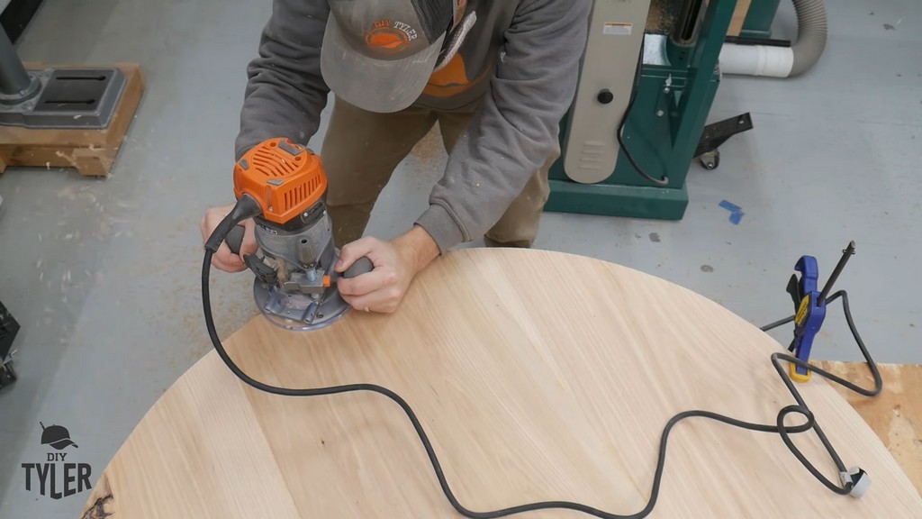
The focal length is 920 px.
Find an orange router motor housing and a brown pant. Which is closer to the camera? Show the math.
Orange router motor housing: pixel (280, 178), depth ≈ 109.1 cm
Brown pant: pixel (385, 150), depth ≈ 166.1 cm
Compare the depths: 109.1 < 166.1
Closer: orange router motor housing
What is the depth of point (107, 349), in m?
1.99
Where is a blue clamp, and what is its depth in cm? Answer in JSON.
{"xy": [806, 313], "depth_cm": 124.9}
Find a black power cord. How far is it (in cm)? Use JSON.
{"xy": [778, 427], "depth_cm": 118.0}
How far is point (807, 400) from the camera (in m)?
1.22
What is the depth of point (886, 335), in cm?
206.1
